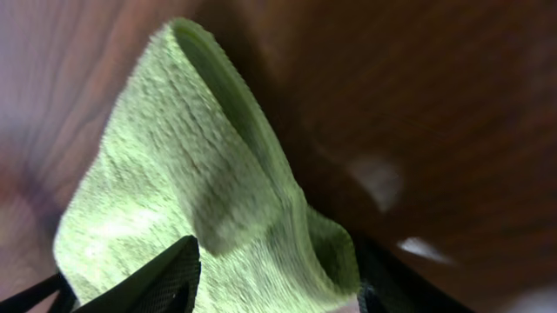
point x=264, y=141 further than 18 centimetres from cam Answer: No
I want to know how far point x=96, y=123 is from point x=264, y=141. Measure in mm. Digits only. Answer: 127
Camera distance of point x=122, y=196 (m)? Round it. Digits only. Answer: 0.13
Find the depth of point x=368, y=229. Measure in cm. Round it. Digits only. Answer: 9
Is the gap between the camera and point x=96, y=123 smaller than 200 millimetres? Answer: Yes
